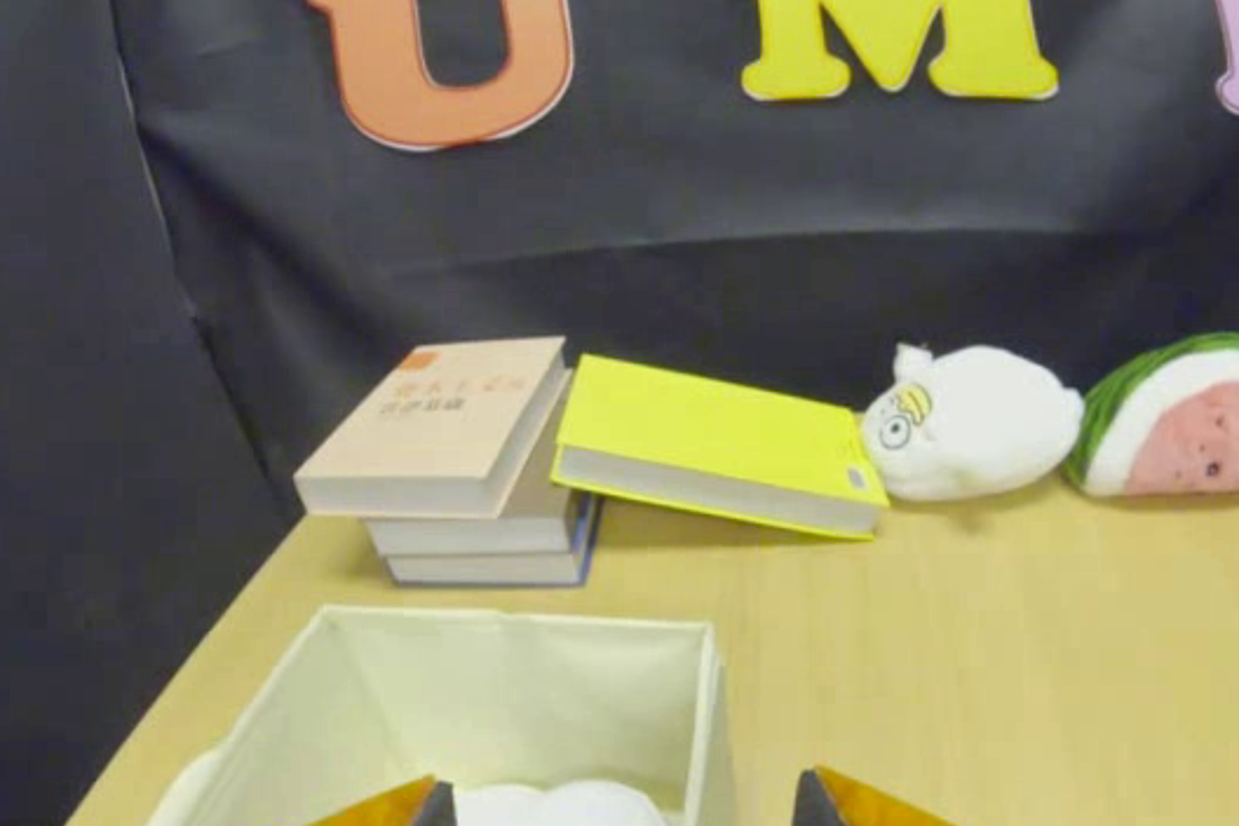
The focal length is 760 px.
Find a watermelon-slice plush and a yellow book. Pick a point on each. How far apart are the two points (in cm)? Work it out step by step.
Watermelon-slice plush: at (1214, 421), depth ≈ 49.8 cm
Yellow book: at (728, 449), depth ≈ 58.3 cm
Difference across the image ≈ 42.0 cm
Depth difference = 58.3 - 49.8 = 8.5 cm
Straight-line distance = √(difference across the image² + depth difference²) = √(42.0² + 8.5²) = 42.9 cm
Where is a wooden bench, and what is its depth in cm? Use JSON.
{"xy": [1127, 719], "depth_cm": 36.8}
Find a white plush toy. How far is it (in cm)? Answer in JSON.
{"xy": [975, 421], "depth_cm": 56.7}
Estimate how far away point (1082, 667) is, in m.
0.417
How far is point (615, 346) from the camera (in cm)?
87.4
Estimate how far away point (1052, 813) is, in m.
0.329
